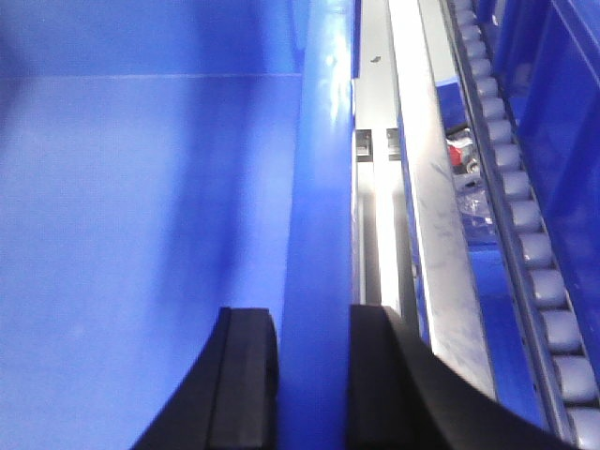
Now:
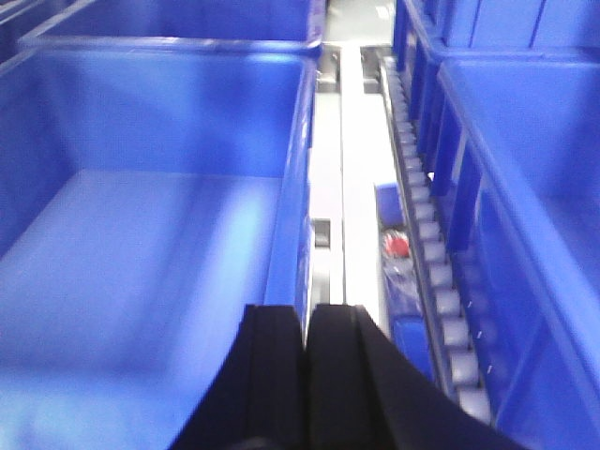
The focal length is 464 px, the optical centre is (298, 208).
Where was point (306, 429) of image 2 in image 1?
on the gripper
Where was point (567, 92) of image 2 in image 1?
out of view
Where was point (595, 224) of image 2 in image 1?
out of view
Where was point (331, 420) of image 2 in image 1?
on the gripper
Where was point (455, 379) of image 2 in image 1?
[563, 387]
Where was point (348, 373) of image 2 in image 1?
on the gripper
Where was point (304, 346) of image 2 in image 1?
on the gripper
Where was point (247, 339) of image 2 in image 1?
on the gripper
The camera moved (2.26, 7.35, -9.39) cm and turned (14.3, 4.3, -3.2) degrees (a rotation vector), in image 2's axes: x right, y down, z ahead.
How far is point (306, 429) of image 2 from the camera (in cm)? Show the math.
In image 1: it moves with the camera, so can't triangulate
Depth by eye ~ 7.7 cm
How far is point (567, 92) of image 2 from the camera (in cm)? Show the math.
In image 1: out of view, so can't triangulate
Depth by eye ~ 51.2 cm
